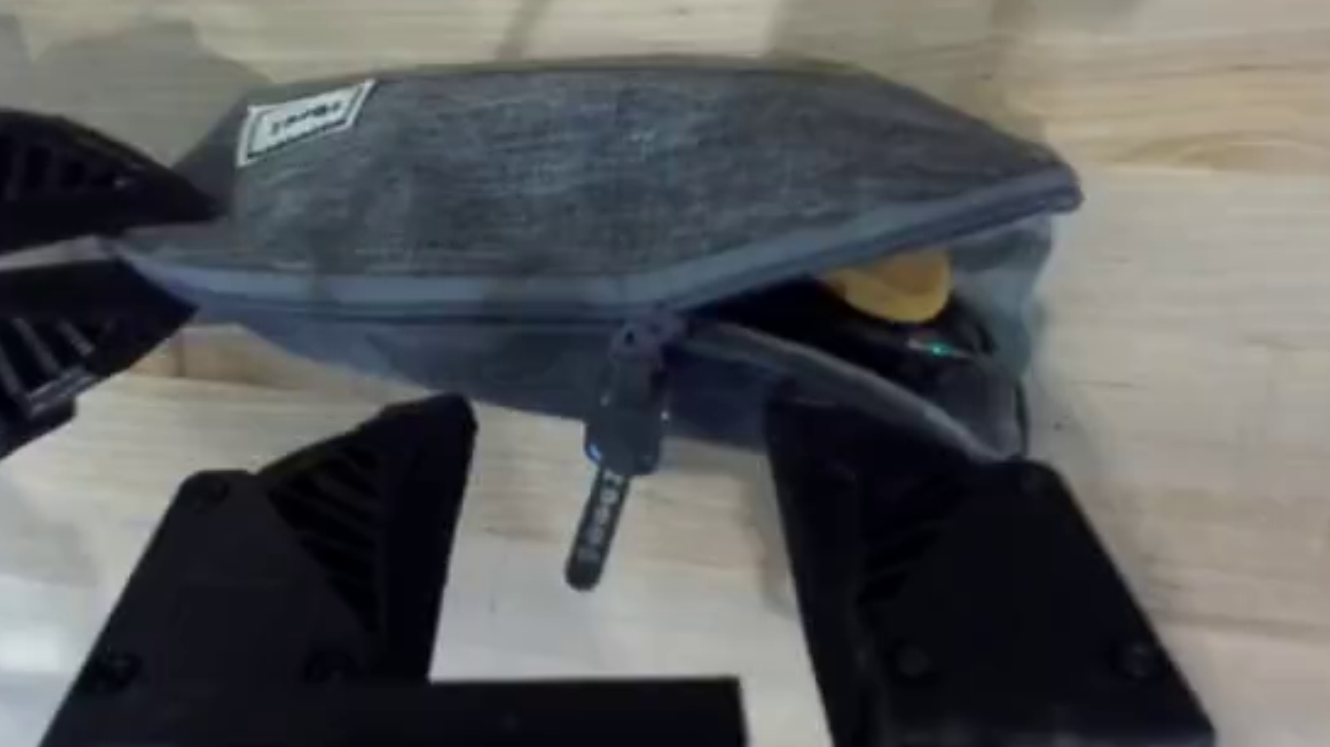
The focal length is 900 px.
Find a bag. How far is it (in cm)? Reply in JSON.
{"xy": [542, 241], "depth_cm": 19.0}
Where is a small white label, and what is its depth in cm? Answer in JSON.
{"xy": [319, 113], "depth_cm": 22.5}
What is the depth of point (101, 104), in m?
0.280
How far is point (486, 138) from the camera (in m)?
0.204
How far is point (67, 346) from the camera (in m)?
0.204
